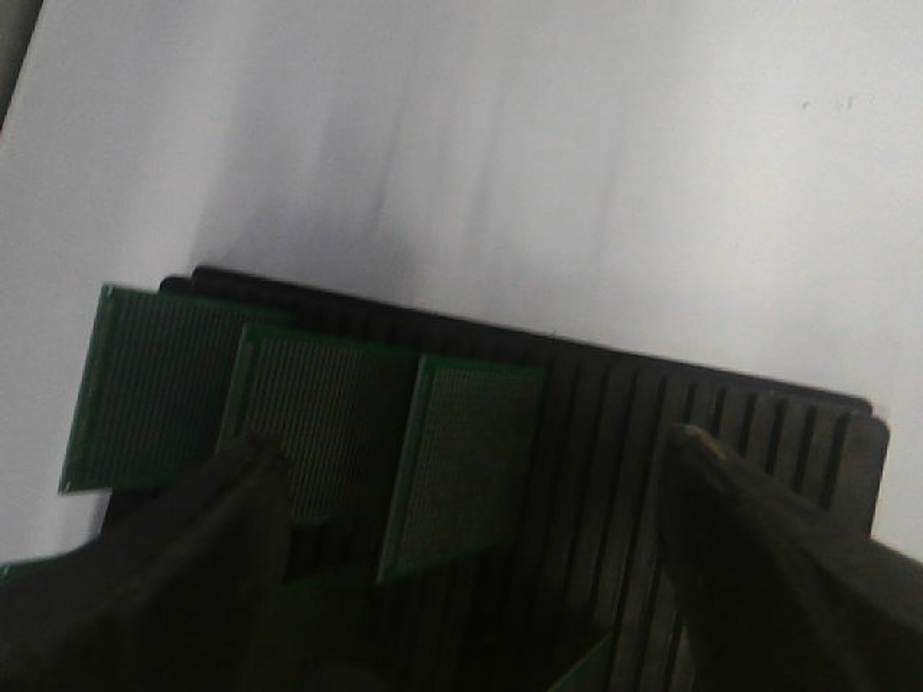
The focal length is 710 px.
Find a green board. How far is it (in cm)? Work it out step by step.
Position in the image: (162, 353)
Edges: (157, 485), (196, 299)
Span in pixels = sqrt((196 - 157)^2 + (485 - 299)^2) = 190 px
Actual span ≈ 5.7 cm
Distance from the camera = focal length * actual span / span in pixels = 710 * 5.7 / 190 = 21.3 cm
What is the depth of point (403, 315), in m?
0.28
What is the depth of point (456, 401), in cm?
19.7
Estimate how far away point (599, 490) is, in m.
0.24
